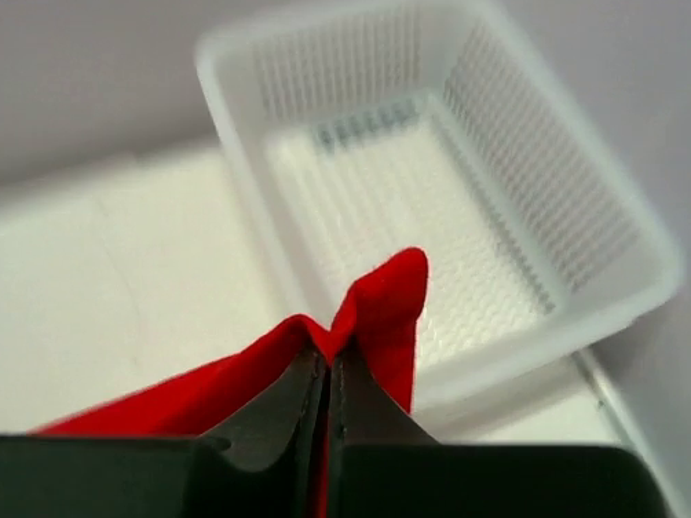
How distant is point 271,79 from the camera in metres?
0.49

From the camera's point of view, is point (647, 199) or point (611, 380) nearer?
point (647, 199)

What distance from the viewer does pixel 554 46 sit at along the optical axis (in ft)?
1.41

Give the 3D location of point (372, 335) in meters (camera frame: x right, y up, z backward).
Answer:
(0.007, -0.020, -0.142)

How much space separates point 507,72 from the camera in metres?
0.46

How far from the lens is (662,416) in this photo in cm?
42.2

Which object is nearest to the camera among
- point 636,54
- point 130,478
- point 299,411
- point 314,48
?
point 130,478

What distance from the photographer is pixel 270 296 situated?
46.5 centimetres

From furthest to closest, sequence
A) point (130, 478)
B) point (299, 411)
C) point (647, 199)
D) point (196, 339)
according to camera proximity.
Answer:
1. point (196, 339)
2. point (647, 199)
3. point (299, 411)
4. point (130, 478)

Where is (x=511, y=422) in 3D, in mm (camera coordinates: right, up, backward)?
(131, -129, -416)

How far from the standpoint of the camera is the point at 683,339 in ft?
1.28

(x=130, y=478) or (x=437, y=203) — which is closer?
(x=130, y=478)

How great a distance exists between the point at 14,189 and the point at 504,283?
46.6 cm

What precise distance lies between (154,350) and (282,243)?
151 millimetres

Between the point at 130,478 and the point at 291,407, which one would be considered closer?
the point at 130,478

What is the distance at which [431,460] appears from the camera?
0.106ft

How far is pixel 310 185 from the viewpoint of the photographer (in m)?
0.52

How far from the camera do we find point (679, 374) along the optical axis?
404 mm

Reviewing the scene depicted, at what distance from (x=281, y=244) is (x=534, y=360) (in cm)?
18.5

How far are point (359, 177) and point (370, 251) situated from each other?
0.273 ft

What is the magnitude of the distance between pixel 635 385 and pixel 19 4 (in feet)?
1.82

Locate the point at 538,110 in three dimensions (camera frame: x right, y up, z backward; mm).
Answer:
(157, 120, -439)

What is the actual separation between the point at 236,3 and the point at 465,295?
311 mm
